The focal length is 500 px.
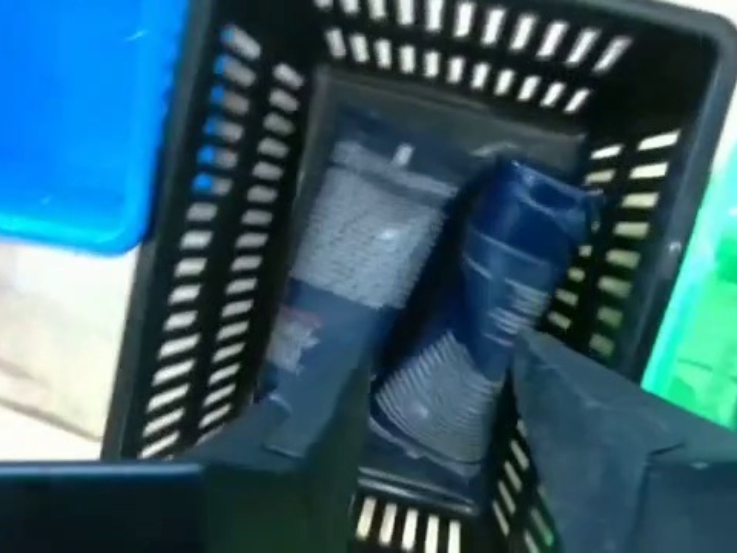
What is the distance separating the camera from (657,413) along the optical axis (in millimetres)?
65

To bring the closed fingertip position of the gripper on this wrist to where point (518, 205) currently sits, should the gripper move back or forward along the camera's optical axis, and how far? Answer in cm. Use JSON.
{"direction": "forward", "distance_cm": 1.9}

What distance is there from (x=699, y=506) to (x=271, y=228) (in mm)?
130

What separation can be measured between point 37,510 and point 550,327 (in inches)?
5.16

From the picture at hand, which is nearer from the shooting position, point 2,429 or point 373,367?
point 373,367

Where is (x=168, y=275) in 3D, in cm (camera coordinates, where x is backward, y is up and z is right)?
(-12.0, 0.0, -4.7)

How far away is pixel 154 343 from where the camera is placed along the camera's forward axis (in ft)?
0.401

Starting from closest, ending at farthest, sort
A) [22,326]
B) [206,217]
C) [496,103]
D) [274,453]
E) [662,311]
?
[274,453]
[662,311]
[206,217]
[496,103]
[22,326]

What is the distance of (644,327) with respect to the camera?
0.332 ft

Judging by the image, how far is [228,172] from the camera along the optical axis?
13.1 cm

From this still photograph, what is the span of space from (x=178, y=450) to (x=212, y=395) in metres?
0.017

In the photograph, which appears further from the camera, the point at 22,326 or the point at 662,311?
the point at 22,326

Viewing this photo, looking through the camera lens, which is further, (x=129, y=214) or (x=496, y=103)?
(x=496, y=103)

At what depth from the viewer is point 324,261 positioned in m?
0.147

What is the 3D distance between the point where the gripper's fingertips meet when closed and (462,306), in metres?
0.031

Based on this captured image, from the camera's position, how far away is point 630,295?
10.7 centimetres

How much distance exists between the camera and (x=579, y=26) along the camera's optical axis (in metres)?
0.106

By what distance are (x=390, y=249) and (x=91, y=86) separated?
0.114 meters

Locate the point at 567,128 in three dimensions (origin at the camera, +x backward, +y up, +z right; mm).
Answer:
(-147, 45, 60)

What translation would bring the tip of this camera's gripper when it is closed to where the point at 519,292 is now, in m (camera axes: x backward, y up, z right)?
(-0.019, 0.014, 0.020)

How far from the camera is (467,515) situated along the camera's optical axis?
0.539 ft

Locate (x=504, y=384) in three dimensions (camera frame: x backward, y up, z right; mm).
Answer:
(-135, -30, 37)

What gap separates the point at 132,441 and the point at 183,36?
0.310ft

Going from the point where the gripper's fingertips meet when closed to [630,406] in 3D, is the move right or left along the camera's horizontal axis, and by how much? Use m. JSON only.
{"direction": "right", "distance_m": 0.018}

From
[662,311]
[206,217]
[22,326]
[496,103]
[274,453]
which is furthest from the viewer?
[22,326]

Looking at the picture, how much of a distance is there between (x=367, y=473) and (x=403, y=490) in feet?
0.043

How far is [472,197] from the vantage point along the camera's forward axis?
147 mm
